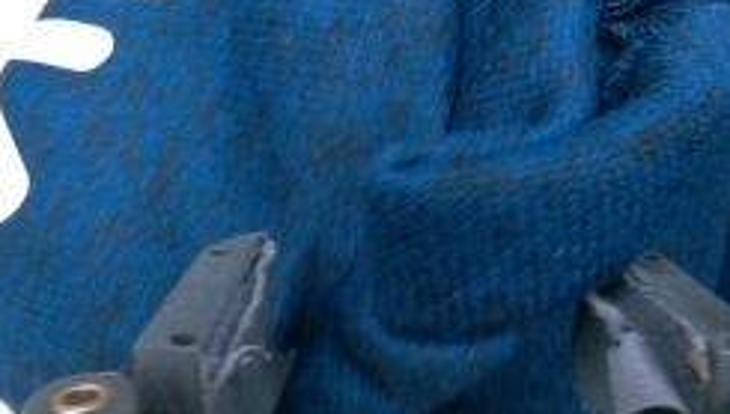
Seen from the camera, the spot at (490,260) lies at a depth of 8.5 centimetres.
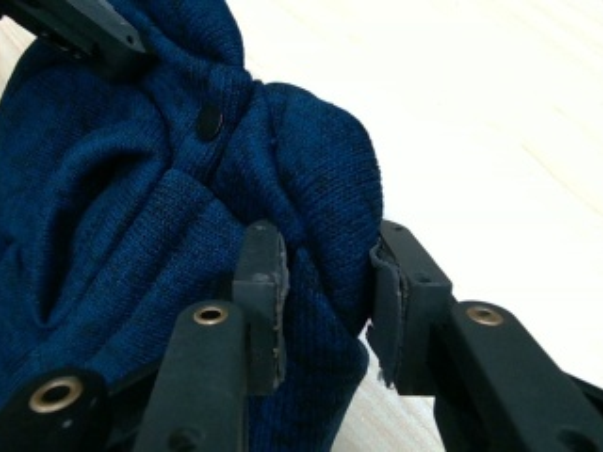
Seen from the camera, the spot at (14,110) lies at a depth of 14.1 centimetres.
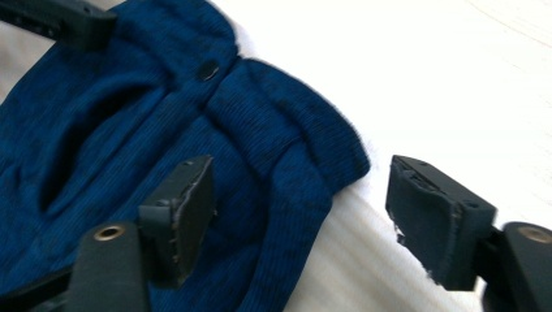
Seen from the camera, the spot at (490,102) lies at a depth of 13.5 centimetres.
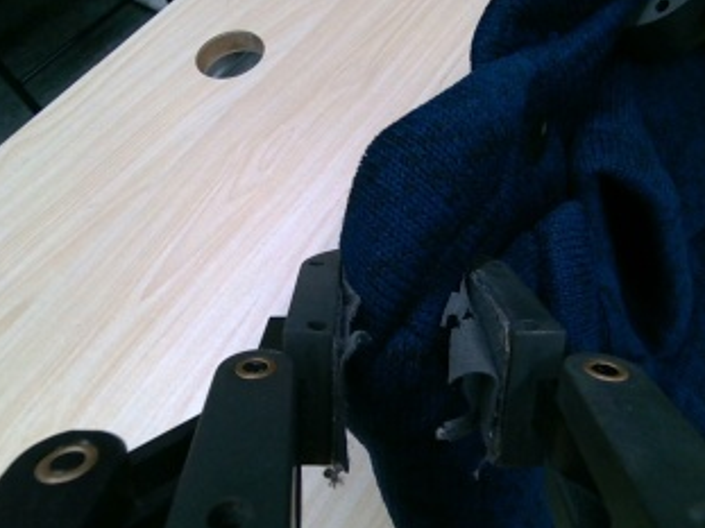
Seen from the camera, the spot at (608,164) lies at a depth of 10.1 centimetres.
